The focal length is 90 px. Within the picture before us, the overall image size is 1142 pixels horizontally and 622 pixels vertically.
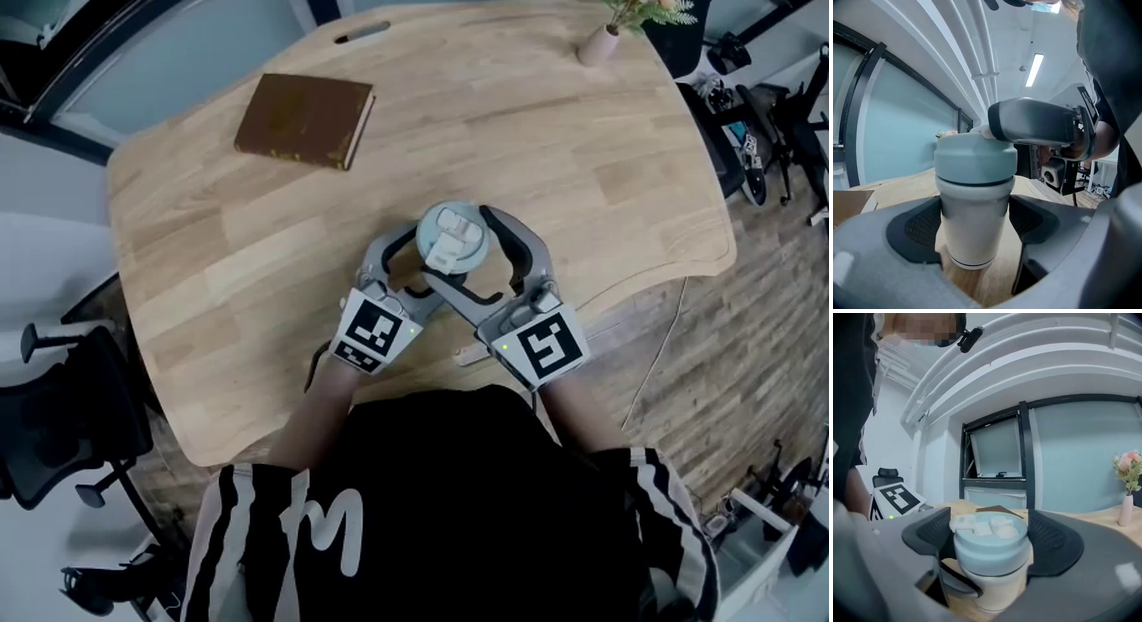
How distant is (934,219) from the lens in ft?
0.212

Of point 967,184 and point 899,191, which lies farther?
point 899,191

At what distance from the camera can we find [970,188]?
0.207 ft

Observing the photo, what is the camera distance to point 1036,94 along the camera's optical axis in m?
3.223

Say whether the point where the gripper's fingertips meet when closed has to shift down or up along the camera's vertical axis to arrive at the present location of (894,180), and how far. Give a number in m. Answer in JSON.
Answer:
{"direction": "down", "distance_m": 0.093}

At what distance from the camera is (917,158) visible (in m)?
0.877

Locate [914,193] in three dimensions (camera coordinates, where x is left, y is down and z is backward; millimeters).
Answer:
(277, 154, -268)

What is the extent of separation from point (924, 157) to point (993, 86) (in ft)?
5.289

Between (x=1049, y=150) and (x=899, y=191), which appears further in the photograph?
(x=899, y=191)

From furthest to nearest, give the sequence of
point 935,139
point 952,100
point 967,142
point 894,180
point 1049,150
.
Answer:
point 952,100, point 935,139, point 894,180, point 1049,150, point 967,142

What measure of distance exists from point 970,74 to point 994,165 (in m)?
1.636

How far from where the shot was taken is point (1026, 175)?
168mm

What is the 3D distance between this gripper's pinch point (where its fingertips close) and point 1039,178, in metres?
0.120

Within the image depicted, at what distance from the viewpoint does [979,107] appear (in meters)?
2.231

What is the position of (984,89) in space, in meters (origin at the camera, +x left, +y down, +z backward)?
(0.020, -1.200, -1.462)

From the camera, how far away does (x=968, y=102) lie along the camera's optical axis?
1.572 metres

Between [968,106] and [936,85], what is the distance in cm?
81.9

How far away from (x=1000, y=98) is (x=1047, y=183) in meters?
4.065

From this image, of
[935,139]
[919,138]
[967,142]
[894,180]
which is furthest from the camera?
[935,139]

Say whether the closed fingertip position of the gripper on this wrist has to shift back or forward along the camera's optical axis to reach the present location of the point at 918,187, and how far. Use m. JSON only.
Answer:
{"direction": "forward", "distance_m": 0.208}

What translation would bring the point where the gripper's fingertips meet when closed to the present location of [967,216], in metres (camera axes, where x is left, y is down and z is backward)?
(0.007, 0.000, 0.043)

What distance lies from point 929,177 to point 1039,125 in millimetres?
593

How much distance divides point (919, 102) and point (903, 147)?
0.597 meters

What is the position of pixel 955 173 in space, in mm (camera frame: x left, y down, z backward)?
(23, 14, -62)

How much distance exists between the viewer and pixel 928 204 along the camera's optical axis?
0.198ft

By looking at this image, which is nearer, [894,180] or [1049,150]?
[1049,150]

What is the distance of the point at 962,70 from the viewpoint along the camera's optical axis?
984mm
